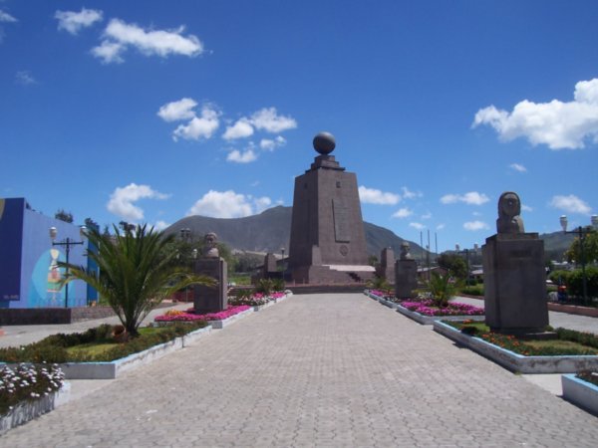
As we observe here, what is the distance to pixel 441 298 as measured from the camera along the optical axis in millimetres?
17484

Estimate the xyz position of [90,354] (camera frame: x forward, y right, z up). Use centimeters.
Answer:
(851, -320, -201)

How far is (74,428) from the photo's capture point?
5.46m

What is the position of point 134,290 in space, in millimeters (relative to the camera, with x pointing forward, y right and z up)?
(10578, -3143, -1263)

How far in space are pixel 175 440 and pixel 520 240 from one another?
25.9ft

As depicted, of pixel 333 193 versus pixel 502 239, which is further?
pixel 333 193

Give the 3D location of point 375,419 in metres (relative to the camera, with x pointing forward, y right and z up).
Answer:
(5.60, 0.77, -1.98)

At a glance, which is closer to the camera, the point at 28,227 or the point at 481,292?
the point at 28,227

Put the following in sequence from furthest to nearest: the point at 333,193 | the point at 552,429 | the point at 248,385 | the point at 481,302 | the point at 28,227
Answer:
the point at 333,193, the point at 481,302, the point at 28,227, the point at 248,385, the point at 552,429

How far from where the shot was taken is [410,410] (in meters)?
5.95

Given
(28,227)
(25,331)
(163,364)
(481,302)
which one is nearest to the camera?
(163,364)

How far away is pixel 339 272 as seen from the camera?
41.2m

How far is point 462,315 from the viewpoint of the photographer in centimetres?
1580

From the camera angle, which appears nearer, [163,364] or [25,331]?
[163,364]

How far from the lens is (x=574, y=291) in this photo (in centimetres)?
2242

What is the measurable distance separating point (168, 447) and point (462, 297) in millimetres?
29077

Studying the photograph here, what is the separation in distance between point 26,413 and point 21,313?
47.3ft

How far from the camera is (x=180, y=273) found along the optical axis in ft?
38.2

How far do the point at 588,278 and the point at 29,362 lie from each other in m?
19.8

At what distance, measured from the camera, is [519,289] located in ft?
34.4

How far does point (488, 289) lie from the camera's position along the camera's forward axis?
11.0 meters

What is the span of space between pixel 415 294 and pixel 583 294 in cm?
640

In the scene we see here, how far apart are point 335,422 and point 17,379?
3.32 m
